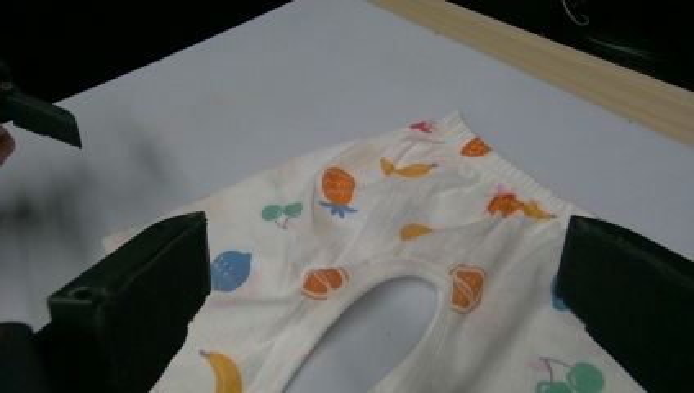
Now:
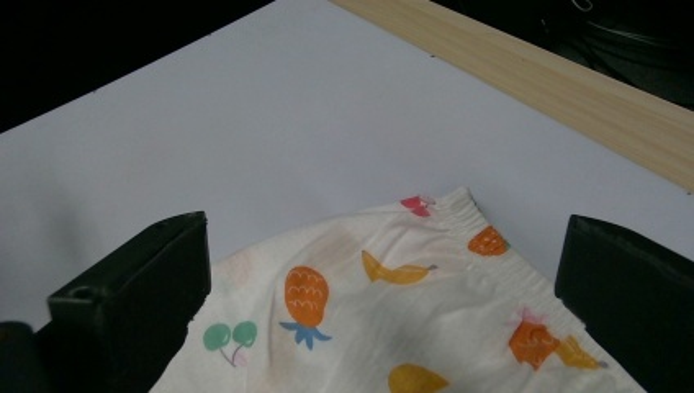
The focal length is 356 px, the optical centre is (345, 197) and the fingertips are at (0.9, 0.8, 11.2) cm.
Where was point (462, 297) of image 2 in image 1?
[455, 181]
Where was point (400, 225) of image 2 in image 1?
[409, 139]
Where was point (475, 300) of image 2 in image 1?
[464, 182]
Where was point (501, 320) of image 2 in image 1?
[483, 193]
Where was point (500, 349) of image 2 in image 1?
[481, 209]
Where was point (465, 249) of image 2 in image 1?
[458, 154]
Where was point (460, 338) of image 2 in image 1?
[453, 205]
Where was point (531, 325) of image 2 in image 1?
[503, 194]
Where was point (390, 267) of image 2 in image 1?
[401, 167]
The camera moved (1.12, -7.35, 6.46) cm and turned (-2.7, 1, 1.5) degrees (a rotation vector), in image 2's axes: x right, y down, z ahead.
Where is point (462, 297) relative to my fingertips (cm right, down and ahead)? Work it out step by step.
Same point in image 1: (455, 181)
Lens distortion: small
Without the rotation = (455, 181) rotated by (2.7, -1, -1.5) degrees = (448, 161)
Shift in y = 161 - 297 = -136 px
Pixels from centre = 161 - 197 = -36 px
Depth = (focal length · move down - pixels from centre · move ahead) / shift = (356 · (-7.35) - (-36) · 6.46) / (-136) = (-2616.6 - (-232.56)) / (-136) = -2384.04 / (-136) = 17.5 cm
Right of the camera = (x - centre x) · depth / focal length = (462 - 345) · 17.5 / 356 = 5.8 cm
Down from the camera = (y - centre y) · depth / focal length = (297 - 197) · 17.5 / 356 = 4.9 cm
Offset = (right, down, depth) - fingertips = (5.8, 4.9, 17.5) - (0.9, 0.8, 11.2) = (4.9, 4.1, 6.3) cm
Between the fingers? no
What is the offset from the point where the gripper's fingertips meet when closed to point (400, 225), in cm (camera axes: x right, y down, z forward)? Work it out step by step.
Same point in image 1: (409, 139)
Lens distortion: small
Without the rotation = (409, 139) rotated by (2.7, -1, -1.5) degrees = (401, 120)
Shift in y = 120 - 225 = -105 px
Pixels from centre = 120 - 197 = -77 px
Depth = (focal length · move down - pixels from centre · move ahead) / shift = (356 · (-7.35) - (-77) · 6.46) / (-105) = (-2616.6 - (-497.42)) / (-105) = -2119.18 / (-105) = 20.2 cm
Right of the camera = (x - centre x) · depth / focal length = (400 - 345) · 20.2 / 356 = 3.1 cm
Down from the camera = (y - centre y) · depth / focal length = (225 - 197) · 20.2 / 356 = 1.6 cm
Offset = (right, down, depth) - fingertips = (3.1, 1.6, 20.2) - (0.9, 0.8, 11.2) = (2.2, 0.8, 9.0) cm
Between the fingers? no
